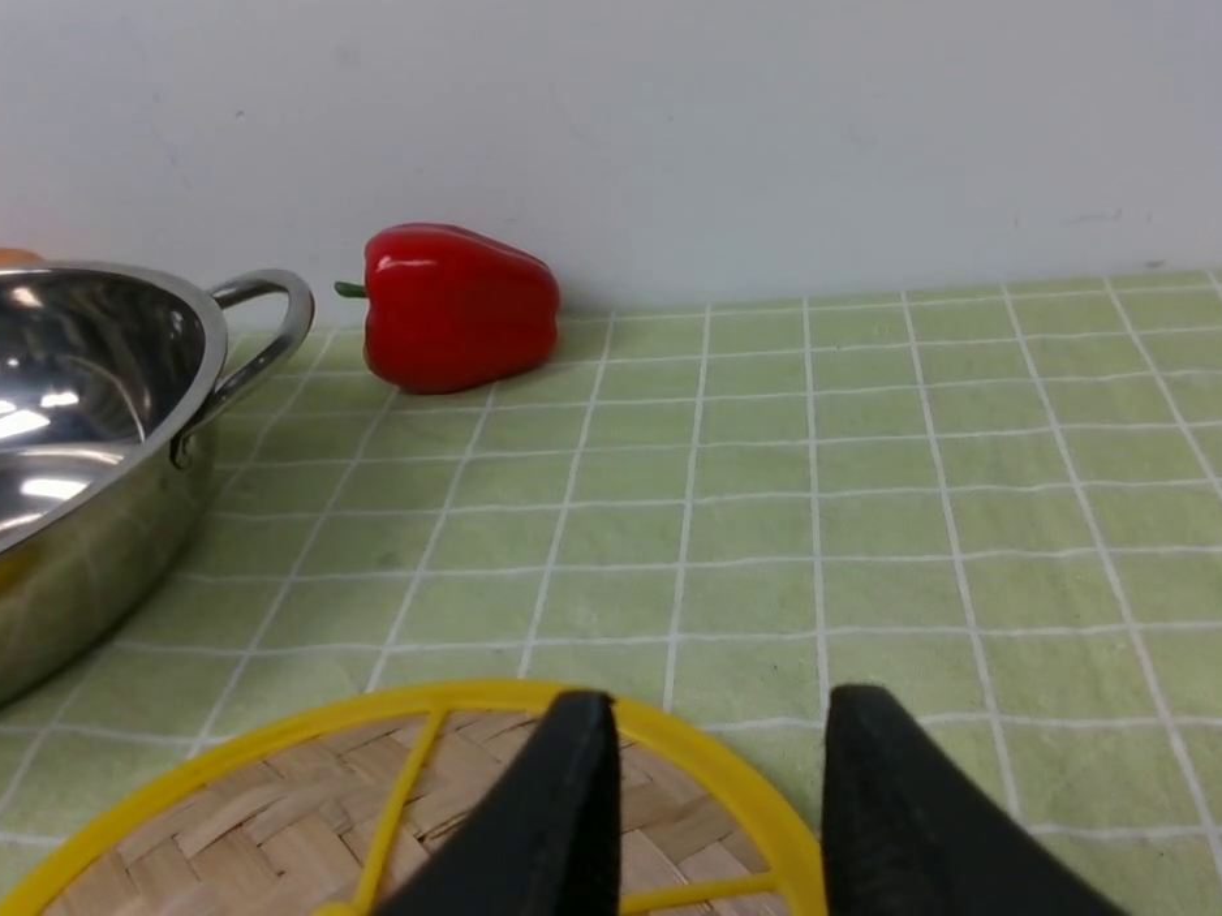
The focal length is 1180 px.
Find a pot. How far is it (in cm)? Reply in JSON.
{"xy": [30, 386], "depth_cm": 47.6}
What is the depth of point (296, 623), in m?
0.37
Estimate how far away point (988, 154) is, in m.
0.52
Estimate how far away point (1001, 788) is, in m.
0.28
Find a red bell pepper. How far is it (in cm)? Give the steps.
Position in the image: (464, 295)
Edge pixels: (365, 329), (549, 270)
Apparent span = √((549 - 365)² + (329 - 270)²) = 193 px
Physical span ≈ 8.5 cm
Depth = focal length · physical span / apparent span = 1180 · 8.5 / 193 = 52.0 cm
